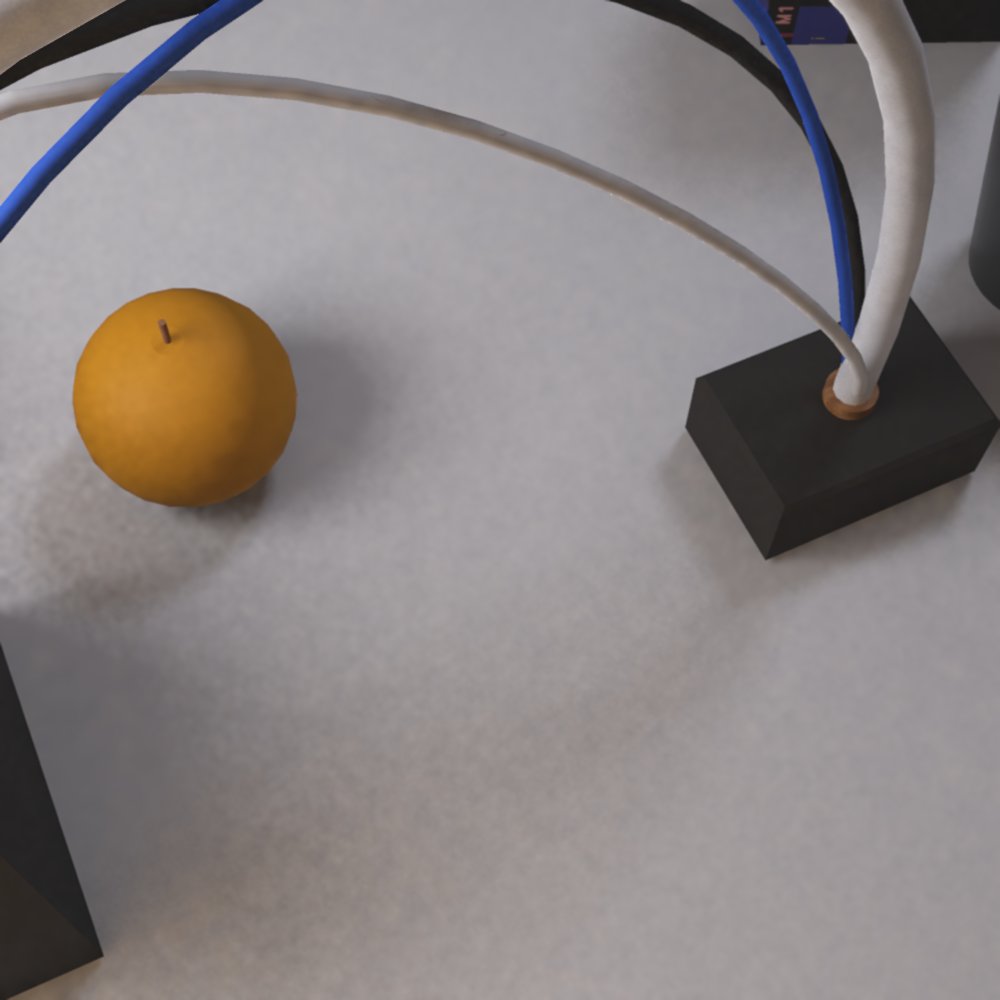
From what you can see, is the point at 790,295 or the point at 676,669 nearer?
the point at 790,295

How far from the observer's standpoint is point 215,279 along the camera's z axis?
22.72 inches

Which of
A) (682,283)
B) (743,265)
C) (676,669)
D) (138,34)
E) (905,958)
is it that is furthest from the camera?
(138,34)

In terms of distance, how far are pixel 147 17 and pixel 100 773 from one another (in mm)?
281

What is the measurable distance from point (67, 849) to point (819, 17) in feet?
1.412

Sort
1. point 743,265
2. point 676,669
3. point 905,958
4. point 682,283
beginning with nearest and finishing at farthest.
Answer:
1. point 743,265
2. point 905,958
3. point 676,669
4. point 682,283

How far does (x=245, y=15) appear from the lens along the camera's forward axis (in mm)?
642

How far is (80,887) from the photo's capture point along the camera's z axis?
464mm

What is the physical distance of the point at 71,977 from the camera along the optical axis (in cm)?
45.5

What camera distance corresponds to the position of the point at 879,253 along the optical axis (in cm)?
44.1

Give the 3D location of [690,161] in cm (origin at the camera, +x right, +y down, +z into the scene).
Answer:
(7.6, -13.4, 60.6)

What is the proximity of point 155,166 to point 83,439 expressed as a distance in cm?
15.4

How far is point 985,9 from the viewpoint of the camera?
24.45 inches

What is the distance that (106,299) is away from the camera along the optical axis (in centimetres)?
57.2

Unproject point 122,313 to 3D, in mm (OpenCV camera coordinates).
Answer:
(-122, -60, 494)

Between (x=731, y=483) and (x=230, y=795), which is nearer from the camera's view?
(x=230, y=795)

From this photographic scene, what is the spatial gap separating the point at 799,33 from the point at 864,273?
0.189 m

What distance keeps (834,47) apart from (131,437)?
344 mm

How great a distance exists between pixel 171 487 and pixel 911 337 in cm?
25.4

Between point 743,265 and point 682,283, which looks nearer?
point 743,265

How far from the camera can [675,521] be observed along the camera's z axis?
1.737 ft

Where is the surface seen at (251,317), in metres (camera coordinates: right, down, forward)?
(-0.082, -0.060, 0.501)

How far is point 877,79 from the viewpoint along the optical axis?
363mm
